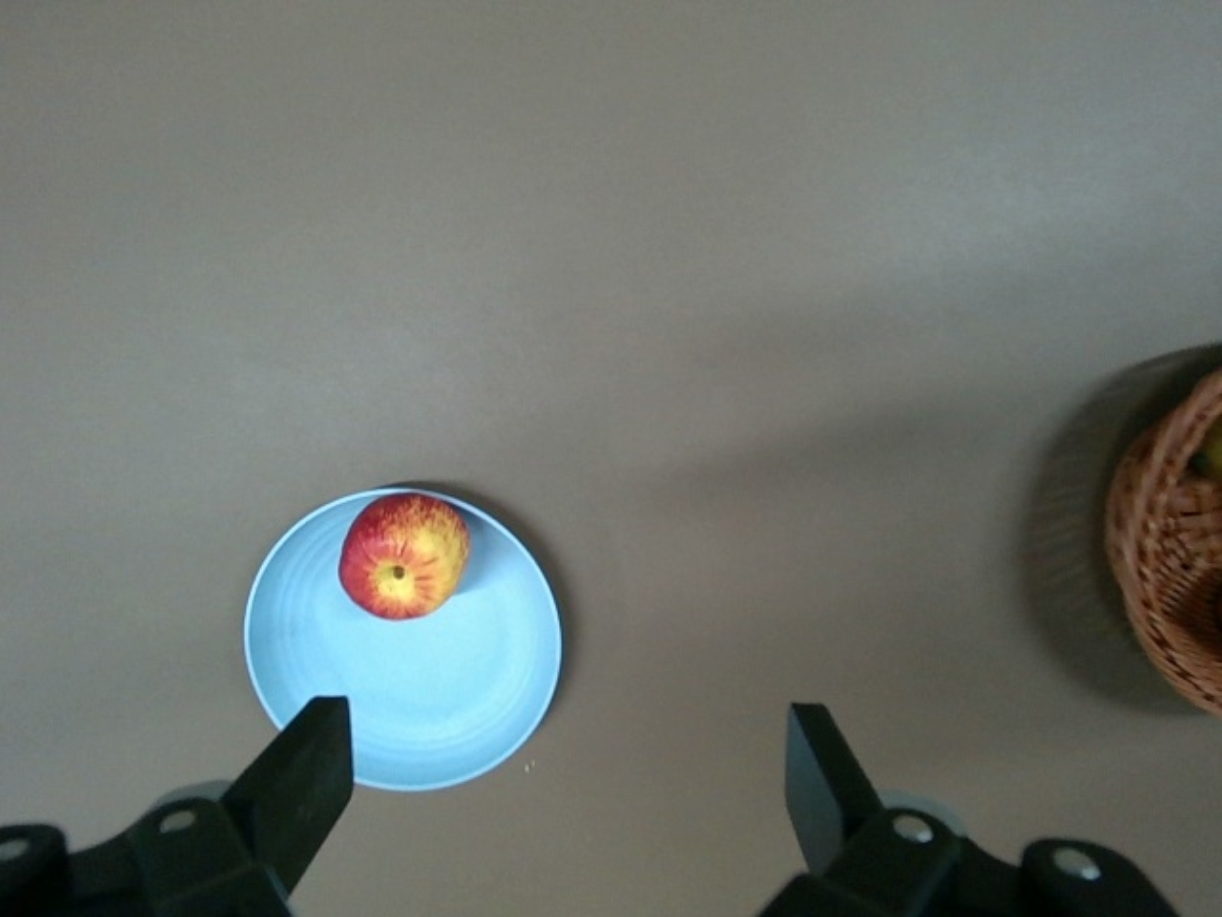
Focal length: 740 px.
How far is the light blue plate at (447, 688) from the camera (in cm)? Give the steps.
Actual size ≈ 19.6 cm
Opposite edges: (276, 547), (535, 726)
Apparent size = √((535 - 276)² + (726 - 547)²) = 315 px
Distance = focal length · actual size / apparent size = 740 · 19.6 / 315 = 46.0 cm
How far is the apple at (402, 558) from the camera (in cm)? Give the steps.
Actual size ≈ 7.4 cm
Opposite edges: (383, 618), (424, 494)
Apparent size = √((424 - 383)² + (618 - 494)²) = 131 px
Distance = focal length · actual size / apparent size = 740 · 7.4 / 131 = 41.8 cm
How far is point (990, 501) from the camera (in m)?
0.479
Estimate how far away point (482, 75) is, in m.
0.436
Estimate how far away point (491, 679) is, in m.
0.485
